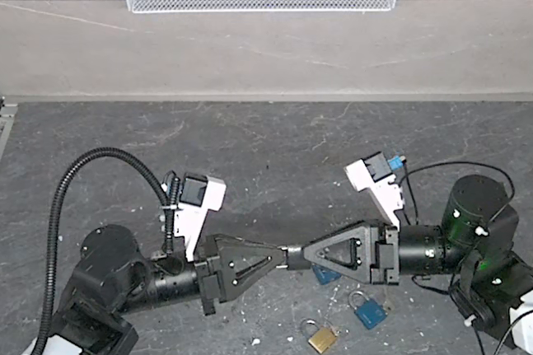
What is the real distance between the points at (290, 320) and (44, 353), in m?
0.448
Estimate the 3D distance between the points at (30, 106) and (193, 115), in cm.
33.7
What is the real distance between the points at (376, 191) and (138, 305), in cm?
29.3
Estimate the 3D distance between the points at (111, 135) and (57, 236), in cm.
59.6
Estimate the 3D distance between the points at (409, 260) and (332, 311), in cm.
30.3
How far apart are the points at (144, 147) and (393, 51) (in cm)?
52.1
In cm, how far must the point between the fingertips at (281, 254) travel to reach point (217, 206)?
10.1
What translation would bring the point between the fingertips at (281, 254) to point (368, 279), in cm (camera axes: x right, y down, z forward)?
9.5, 2.2, -3.3
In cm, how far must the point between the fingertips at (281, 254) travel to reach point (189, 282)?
11.3
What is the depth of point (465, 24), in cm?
113.2
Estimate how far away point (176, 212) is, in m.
0.654
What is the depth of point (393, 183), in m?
0.694
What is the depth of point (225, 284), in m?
0.666
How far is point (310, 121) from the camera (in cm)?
119.9
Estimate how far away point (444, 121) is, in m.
1.202
